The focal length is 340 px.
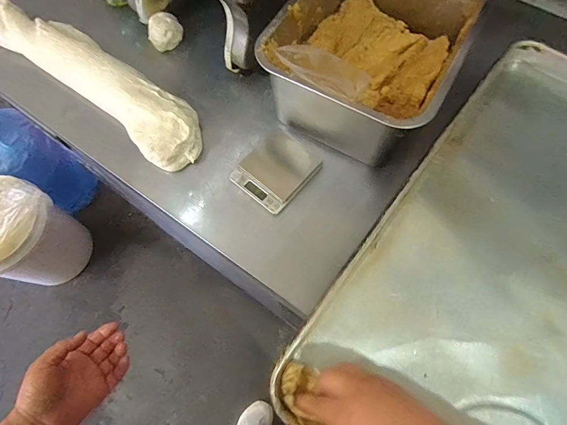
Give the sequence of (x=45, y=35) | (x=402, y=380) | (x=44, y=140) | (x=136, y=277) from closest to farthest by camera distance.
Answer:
(x=402, y=380) → (x=45, y=35) → (x=44, y=140) → (x=136, y=277)

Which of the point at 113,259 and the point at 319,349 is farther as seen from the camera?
the point at 113,259

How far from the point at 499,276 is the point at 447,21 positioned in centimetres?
47.7

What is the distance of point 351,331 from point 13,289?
140.0 centimetres

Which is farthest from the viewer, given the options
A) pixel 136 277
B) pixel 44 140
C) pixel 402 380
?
pixel 136 277

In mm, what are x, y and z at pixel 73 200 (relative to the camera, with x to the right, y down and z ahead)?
(-859, -50, 1377)

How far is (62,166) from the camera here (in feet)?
4.179

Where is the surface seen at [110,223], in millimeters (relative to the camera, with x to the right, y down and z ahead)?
(-721, 46, 1401)

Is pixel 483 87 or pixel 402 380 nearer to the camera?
pixel 402 380

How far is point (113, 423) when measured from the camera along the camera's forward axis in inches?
44.69

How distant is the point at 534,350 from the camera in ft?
1.207

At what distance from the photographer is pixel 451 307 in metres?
0.384

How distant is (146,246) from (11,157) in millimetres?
541

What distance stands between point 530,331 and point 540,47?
39.6 cm

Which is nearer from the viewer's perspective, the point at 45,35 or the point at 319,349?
the point at 319,349

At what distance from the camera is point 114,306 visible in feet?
4.208

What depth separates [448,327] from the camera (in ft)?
1.235

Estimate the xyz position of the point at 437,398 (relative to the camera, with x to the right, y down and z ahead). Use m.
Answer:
(0.159, 0.192, 0.348)

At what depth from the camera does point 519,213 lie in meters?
0.427

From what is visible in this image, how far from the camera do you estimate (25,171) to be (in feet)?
3.870

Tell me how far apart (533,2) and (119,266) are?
1.512m

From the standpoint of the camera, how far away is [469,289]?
0.391 m

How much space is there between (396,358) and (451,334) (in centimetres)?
6.9
